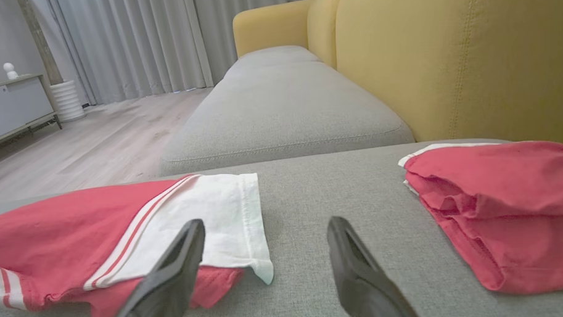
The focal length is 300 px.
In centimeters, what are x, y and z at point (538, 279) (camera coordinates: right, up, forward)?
(16.8, -7.8, 19.4)

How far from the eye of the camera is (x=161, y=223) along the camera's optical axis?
238 mm

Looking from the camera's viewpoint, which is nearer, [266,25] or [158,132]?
[158,132]

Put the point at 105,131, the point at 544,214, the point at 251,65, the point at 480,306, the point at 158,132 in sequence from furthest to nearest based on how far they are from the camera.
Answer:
the point at 105,131 > the point at 158,132 > the point at 251,65 > the point at 544,214 > the point at 480,306

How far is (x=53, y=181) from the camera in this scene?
5.091 feet

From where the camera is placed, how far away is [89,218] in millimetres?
248

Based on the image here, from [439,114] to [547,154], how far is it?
0.352m

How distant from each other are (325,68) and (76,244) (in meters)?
1.203

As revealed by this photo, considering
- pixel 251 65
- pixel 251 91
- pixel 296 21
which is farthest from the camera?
pixel 296 21

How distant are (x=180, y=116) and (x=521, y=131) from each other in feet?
7.710

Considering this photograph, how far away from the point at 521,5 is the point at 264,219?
525 millimetres

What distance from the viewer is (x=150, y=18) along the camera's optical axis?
3.488 meters

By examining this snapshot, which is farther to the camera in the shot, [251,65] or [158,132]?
[158,132]

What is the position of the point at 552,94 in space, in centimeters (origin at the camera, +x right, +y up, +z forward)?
(46.5, 11.0, 55.4)

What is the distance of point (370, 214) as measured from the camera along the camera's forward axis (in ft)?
0.937

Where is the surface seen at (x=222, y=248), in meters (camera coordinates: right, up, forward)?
(-0.045, -0.068, 0.224)

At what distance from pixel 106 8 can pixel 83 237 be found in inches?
159.02

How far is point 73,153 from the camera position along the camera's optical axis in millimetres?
1986

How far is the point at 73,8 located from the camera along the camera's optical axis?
134.60 inches

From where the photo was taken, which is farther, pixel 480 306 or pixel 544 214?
pixel 544 214

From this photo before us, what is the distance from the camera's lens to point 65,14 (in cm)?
343.5

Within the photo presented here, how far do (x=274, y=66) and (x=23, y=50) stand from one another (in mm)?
2864

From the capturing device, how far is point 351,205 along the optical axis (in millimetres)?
305
